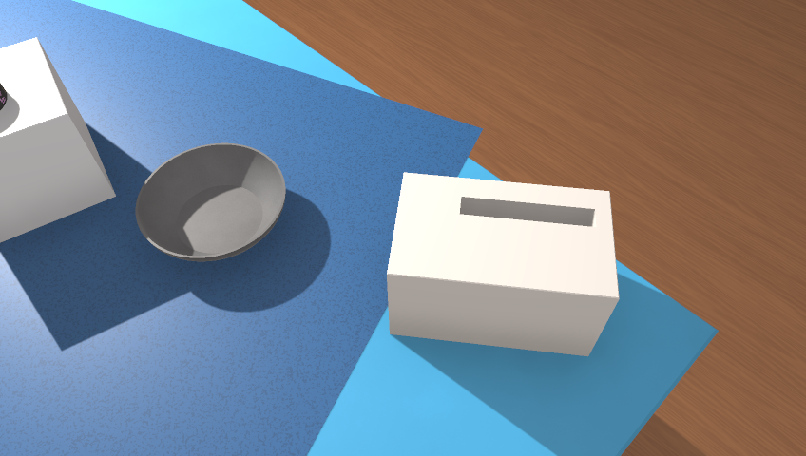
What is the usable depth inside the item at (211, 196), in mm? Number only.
23

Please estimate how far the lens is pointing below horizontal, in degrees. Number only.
54

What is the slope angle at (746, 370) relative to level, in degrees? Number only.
0

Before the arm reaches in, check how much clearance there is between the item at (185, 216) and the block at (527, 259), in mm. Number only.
80

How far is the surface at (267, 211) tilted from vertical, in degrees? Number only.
51

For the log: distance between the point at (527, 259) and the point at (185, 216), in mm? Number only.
241

